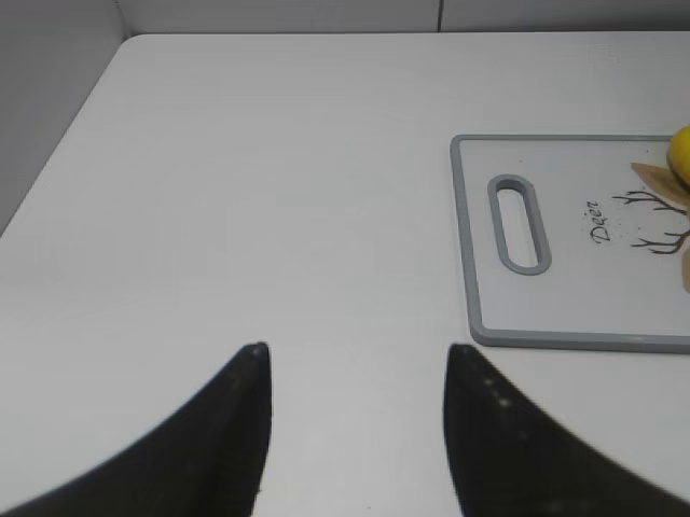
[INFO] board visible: yes
